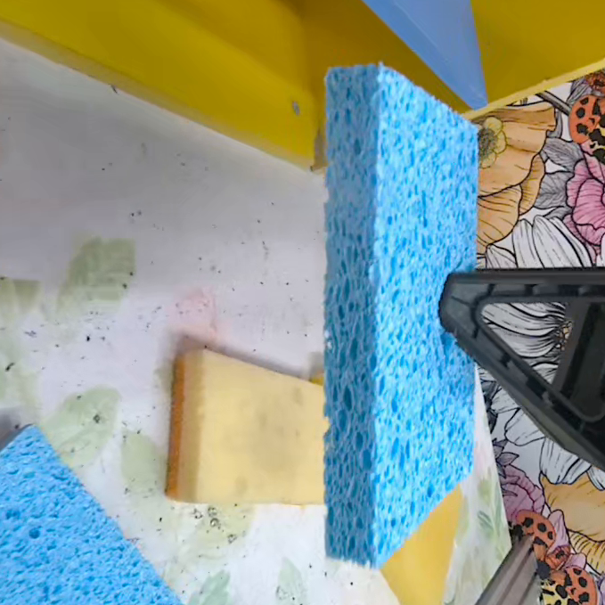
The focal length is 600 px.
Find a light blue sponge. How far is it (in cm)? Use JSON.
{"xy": [404, 150], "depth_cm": 16.1}
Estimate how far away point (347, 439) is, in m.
0.160
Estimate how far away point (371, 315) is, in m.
0.154
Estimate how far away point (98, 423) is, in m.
0.266
